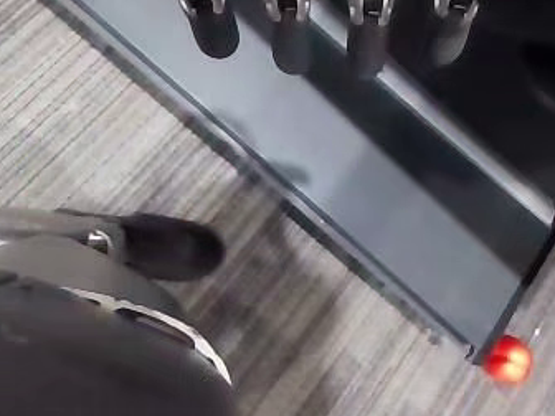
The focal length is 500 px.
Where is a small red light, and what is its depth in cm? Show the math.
Pixel: (509, 360)
Edges: (498, 380), (523, 342)
Apparent size = sqrt((523 - 498)^2 + (380 - 342)^2) = 45 px
True size: about 5.7 cm
Depth = focal length * true size / apparent size = 500 * 5.7 / 45 = 63.3 cm
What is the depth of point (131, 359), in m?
0.165
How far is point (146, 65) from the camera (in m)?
0.435
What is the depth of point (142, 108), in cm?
56.0
